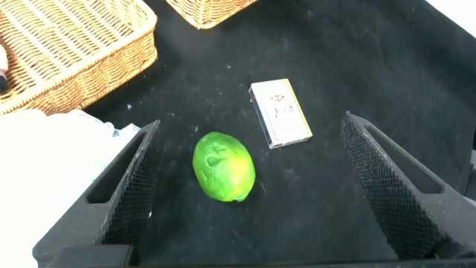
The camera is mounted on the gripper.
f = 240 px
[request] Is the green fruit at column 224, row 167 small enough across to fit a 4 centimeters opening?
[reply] No.
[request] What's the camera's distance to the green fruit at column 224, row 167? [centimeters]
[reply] 24.5
